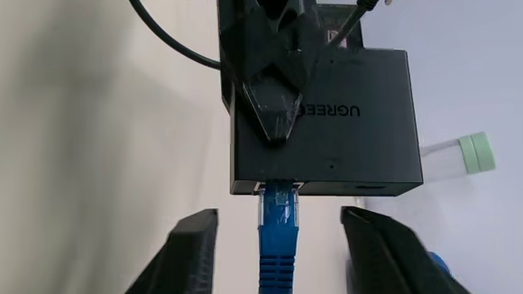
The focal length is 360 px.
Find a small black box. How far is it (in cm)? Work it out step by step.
Pixel: (351, 146)
Opposite edges: (326, 50), (326, 195)
Size in the image = 195 - 50 = 145 px
Physical size ≈ 5.0 cm
Distance = focal length × physical size / size in the image = 360 × 5.0 / 145 = 12.4 cm
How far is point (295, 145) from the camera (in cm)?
11.2
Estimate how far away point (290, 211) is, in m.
0.11
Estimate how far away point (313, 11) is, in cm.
12.1
